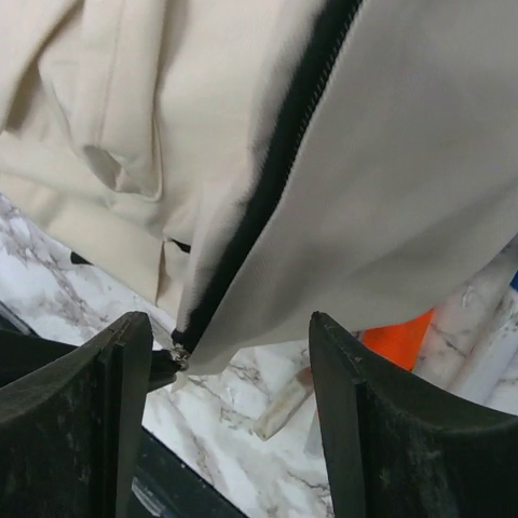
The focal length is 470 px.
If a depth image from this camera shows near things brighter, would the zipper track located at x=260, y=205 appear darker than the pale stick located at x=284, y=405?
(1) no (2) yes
1
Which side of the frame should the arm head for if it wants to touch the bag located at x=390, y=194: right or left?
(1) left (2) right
2
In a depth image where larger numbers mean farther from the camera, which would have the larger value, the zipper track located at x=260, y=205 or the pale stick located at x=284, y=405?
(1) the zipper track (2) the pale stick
2
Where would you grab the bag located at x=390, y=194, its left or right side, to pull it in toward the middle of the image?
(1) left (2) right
1
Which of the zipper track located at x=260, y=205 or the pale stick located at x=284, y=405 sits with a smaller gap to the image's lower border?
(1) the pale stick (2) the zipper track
1
